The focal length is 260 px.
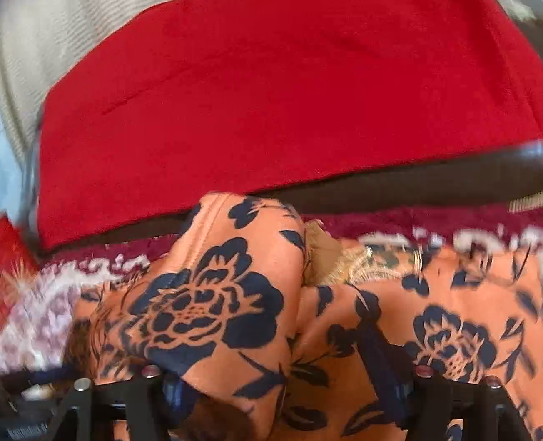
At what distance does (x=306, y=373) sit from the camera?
5.18 inches

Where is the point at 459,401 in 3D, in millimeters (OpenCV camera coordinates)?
(59, 55, 49)

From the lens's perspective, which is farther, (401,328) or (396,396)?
(401,328)

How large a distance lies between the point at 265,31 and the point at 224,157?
216mm

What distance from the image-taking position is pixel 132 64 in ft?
1.31

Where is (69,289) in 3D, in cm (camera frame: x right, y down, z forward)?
(-34.8, 10.4, 32.6)

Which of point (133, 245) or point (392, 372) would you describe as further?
point (133, 245)

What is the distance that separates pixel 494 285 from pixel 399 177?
0.17 m

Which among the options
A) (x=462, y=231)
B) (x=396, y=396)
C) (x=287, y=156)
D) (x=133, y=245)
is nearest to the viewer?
(x=396, y=396)

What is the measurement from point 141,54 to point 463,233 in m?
0.61

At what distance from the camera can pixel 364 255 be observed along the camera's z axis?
19.6 cm

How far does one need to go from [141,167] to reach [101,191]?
0.12m

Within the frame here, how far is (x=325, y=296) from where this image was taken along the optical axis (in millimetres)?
165

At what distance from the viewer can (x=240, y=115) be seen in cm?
33.5

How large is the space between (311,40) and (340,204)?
9.63 inches

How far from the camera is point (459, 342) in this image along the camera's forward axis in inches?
4.49

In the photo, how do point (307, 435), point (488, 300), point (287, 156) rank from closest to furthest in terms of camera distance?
point (307, 435) → point (488, 300) → point (287, 156)

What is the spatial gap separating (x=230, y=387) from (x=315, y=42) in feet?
1.29

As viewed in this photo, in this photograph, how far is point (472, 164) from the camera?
24.5cm

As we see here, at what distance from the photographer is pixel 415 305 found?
145mm

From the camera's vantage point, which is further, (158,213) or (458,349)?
(158,213)

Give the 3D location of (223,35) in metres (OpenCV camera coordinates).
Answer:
(-0.082, -0.310, 0.340)

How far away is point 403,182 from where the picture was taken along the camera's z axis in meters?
0.28
